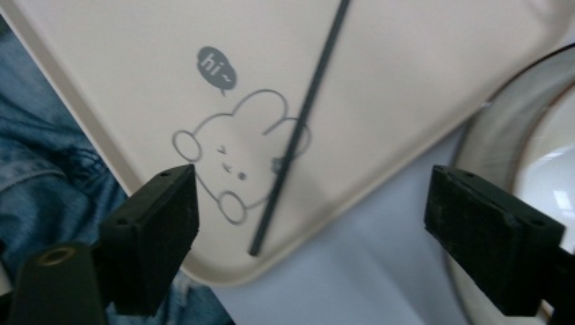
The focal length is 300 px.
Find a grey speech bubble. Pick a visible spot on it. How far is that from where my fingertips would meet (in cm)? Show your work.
Where the fingertips would meet: pixel (310, 179), depth ≈ 11.2 cm
Grey speech bubble: pixel (219, 69), depth ≈ 18.1 cm
Ahead = object depth − fingertip depth = 18.1 − 11.2 = 6.9 cm
Right of the fingertips ≈ -5.1 cm
Down from the fingertips ≈ -6.4 cm
Straight-line distance = √(ahead² + right² + down²) = √(6.9² + (-5.1)² + (-6.4)²) = 10.7 cm
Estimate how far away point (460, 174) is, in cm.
8.6
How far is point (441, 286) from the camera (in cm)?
16.5
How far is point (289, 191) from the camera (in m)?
0.17
